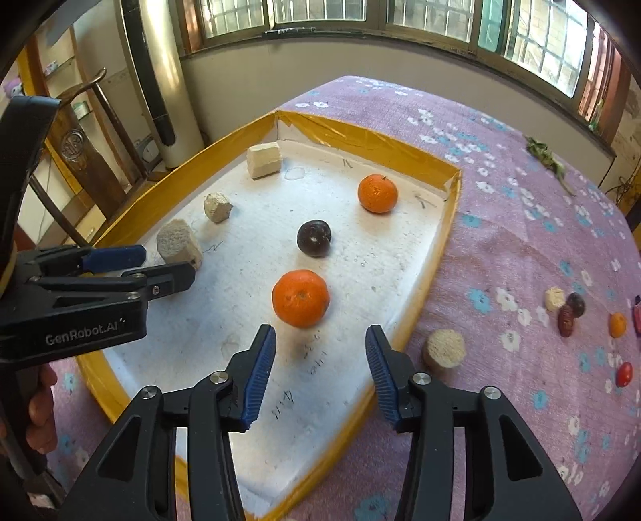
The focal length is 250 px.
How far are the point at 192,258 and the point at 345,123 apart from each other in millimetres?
205

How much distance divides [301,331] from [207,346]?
2.59 inches

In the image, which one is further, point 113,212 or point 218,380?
point 113,212

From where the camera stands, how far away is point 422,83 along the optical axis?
828 millimetres

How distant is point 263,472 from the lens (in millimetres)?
107

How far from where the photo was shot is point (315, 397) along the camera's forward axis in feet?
0.440

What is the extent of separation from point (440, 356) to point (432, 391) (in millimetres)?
75

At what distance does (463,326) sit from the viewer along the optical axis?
15.5 centimetres

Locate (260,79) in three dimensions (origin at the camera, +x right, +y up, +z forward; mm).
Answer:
(-348, 1138, 1146)

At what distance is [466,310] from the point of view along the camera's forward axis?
0.162 meters

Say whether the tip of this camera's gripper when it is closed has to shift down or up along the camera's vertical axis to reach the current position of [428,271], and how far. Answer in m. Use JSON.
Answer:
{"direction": "up", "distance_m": 0.034}

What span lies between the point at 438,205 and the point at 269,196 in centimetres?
16.7

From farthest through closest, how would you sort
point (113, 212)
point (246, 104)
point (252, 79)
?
point (246, 104)
point (252, 79)
point (113, 212)

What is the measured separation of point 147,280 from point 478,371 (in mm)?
214

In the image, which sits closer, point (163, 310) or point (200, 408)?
point (200, 408)

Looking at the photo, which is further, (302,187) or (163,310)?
(302,187)

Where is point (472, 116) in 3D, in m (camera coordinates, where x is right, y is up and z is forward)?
(0.332, 0.325, 0.375)

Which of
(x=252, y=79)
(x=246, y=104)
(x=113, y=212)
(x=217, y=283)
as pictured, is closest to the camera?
(x=217, y=283)

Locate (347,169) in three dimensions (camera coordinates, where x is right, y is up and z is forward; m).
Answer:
(0.032, 0.105, 0.248)

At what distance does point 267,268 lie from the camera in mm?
183

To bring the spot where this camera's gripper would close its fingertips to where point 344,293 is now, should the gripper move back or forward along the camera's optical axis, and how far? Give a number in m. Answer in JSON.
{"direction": "forward", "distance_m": 0.042}

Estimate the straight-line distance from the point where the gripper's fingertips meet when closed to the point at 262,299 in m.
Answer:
0.059

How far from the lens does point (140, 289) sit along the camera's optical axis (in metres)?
0.096

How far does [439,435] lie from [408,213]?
0.195 meters

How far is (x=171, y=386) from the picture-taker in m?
0.132

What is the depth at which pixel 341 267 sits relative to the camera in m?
0.183

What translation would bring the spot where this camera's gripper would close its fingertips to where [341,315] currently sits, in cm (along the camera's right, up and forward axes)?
(1.5, 0.5, 3.4)
